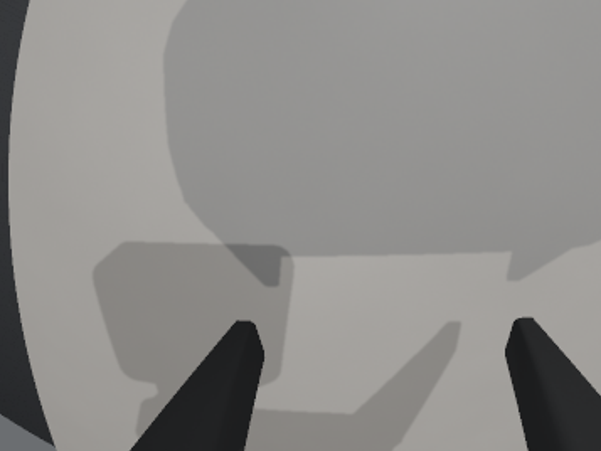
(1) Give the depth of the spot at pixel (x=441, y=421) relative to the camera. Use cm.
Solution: 13.9 cm
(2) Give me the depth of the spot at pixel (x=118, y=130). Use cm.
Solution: 8.8 cm
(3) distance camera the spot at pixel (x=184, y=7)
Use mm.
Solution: 70 mm
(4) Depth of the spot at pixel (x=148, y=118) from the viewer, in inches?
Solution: 3.3 in
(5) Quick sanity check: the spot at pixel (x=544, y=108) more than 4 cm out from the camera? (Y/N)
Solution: Y
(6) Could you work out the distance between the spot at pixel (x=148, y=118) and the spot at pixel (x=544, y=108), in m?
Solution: 0.084 m
